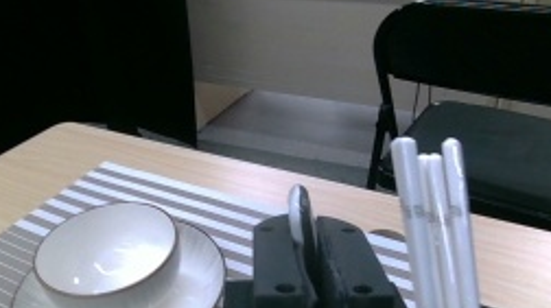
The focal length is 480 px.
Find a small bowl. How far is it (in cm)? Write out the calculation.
Location: (106, 258)
Opposite edges: (55, 300), (173, 221)
Apparent size = sqrt((173 - 55)**2 + (300 - 221)**2) = 142 px
True size ~ 11.1 cm
Depth = focal length * true size / apparent size = 480 * 11.1 / 142 = 37.5 cm
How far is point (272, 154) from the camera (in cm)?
191.9
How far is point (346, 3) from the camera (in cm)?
149.3
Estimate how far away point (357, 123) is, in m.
2.08
